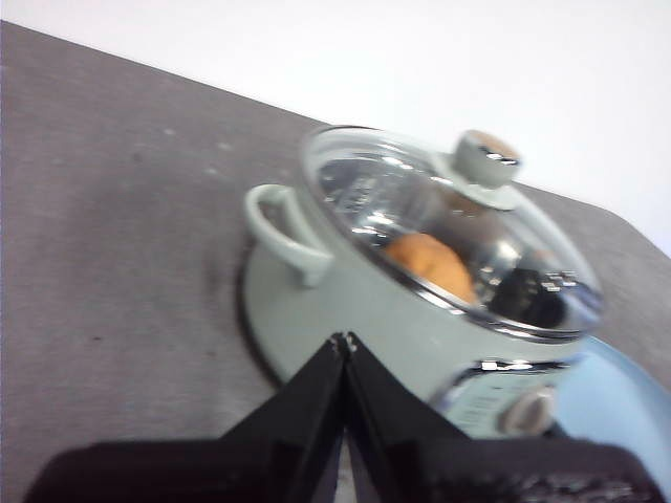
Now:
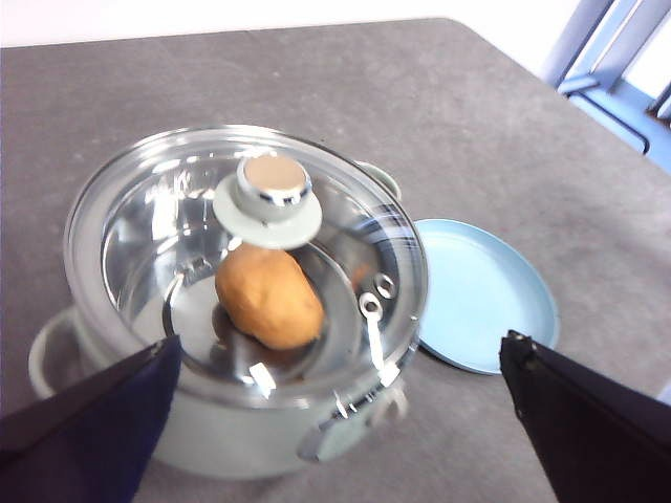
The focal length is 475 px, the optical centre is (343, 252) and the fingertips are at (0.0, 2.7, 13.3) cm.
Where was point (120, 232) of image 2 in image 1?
[328, 176]
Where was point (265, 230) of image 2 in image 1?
[469, 185]
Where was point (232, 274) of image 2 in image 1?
[403, 245]
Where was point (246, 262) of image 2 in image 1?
[418, 241]
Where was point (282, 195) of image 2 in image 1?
[498, 156]
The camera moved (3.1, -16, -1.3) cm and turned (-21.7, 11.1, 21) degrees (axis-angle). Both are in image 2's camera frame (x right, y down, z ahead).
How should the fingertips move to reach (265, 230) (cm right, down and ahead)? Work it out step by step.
Same point in image 1: (469, 185)
Lens distortion: small
Without the rotation = (469, 185) rotated by (21.7, -11.1, -21) degrees = (315, -42)
Shift in y = -42 - 230 = -272 px
Pixels from centre = -42 - 252 = -294 px
Depth = (focal length * move down - pixels from centre * move ahead) / shift = (475 * (-16) - (-294) * (-1.3)) / (-272) = (-7600 - 382.2) / (-272) = -7982.2 / (-272) = 29.3 cm
Right of the camera = (x - centre x) * depth / focal length = (265 - 343) * 29.3 / 475 = -4.8 cm
Down from the camera = (y - centre y) * depth / focal length = (230 - 252) * 29.3 / 475 = -1.4 cm
Offset = (right, down, depth) - fingertips = (-4.8, -1.4, 29.3) - (0.0, 2.7, 13.3) = (-4.8, -4.1, 16.0) cm
Between the fingers? no
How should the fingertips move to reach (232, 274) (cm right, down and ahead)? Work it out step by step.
Same point in image 1: (403, 245)
Lens distortion: small
Without the rotation = (403, 245) rotated by (21.7, -11.1, -21) degrees = (271, 53)
Shift in y = 53 - 274 = -221 px
Pixels from centre = 53 - 252 = -199 px
Depth = (focal length * move down - pixels from centre * move ahead) / shift = (475 * (-16) - (-199) * (-1.3)) / (-221) = (-7600 - 258.7) / (-221) = -7858.7 / (-221) = 35.6 cm
Right of the camera = (x - centre x) * depth / focal length = (232 - 343) * 35.6 / 475 = -8.3 cm
Down from the camera = (y - centre y) * depth / focal length = (274 - 252) * 35.6 / 475 = 1.6 cm
Offset = (right, down, depth) - fingertips = (-8.3, 1.6, 35.6) - (0.0, 2.7, 13.3) = (-8.3, -1.1, 22.3) cm
Between the fingers? no
